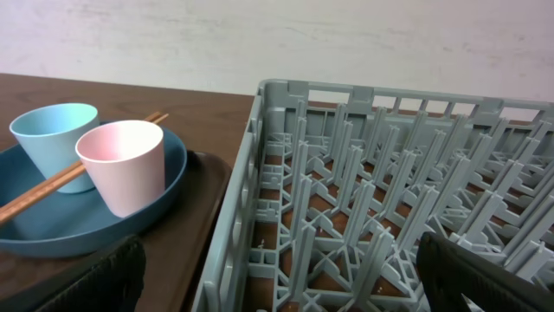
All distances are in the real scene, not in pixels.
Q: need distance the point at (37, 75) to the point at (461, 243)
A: Around 833 millimeters.
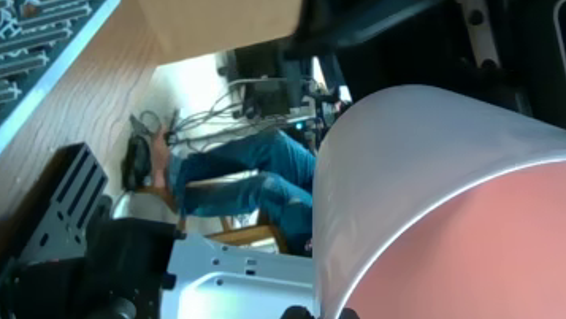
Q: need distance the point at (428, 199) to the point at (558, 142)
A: Around 24 millimeters.
